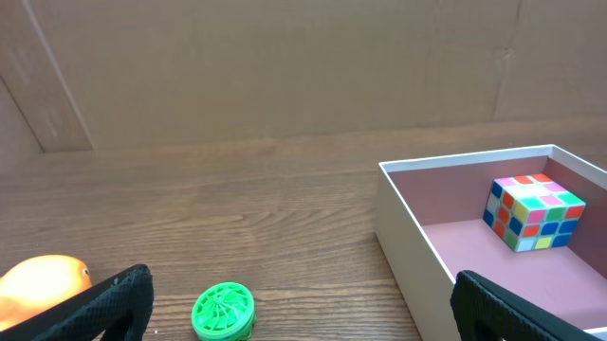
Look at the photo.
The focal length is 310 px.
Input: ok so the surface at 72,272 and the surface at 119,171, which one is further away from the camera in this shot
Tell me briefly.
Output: The surface at 119,171 is more distant.
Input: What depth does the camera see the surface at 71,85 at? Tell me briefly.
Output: Approximately 21.2 inches.
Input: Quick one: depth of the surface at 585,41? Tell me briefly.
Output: 21.2 inches from the camera.
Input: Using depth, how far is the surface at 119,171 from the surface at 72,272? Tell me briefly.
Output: The distance is about 11.0 inches.
